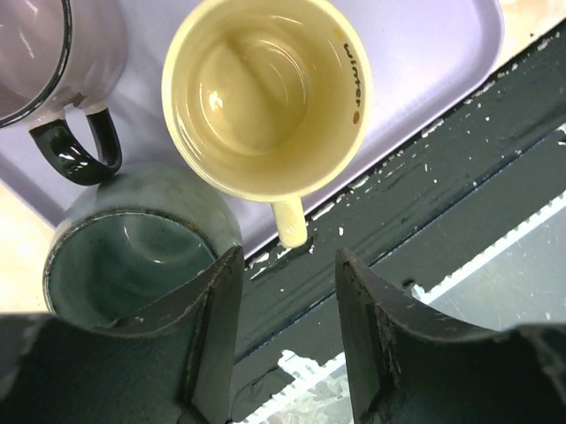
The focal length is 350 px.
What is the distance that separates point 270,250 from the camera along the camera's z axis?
0.256 metres

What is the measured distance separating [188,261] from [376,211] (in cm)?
13.9

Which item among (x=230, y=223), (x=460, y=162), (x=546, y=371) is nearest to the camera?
(x=546, y=371)

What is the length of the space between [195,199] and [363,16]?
6.05 inches

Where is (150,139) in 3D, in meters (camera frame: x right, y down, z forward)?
(-0.086, -0.046, 0.215)

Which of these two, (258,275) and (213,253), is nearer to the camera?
(213,253)

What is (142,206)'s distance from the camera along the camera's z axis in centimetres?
14.5

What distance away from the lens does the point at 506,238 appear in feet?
0.922

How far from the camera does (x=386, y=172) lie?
0.818 feet

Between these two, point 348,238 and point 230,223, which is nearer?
point 230,223

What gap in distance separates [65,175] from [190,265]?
4.01 inches

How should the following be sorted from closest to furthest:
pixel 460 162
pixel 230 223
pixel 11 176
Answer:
pixel 230 223, pixel 11 176, pixel 460 162

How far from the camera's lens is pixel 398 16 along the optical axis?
215 mm

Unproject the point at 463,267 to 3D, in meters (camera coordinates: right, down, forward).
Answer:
(0.146, 0.045, 0.284)

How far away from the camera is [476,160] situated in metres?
0.256

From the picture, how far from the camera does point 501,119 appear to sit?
9.82 inches

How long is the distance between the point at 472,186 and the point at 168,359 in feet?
0.865

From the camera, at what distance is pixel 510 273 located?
29.4 cm

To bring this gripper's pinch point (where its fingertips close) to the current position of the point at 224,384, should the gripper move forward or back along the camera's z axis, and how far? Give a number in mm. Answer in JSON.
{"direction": "back", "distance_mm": 40}

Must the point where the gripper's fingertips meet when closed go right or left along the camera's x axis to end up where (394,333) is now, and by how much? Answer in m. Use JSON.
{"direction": "right", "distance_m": 0.019}

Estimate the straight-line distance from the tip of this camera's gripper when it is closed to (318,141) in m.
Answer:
0.060

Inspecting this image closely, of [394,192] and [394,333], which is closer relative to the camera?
[394,333]

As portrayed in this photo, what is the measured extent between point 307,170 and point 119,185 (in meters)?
0.085

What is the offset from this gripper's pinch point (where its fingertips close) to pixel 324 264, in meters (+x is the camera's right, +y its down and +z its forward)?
(0.027, 0.021, 0.116)

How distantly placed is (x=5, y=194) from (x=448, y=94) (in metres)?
0.296

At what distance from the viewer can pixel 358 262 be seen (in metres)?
0.123

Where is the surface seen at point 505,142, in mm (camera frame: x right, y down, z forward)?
(163, -52, 255)
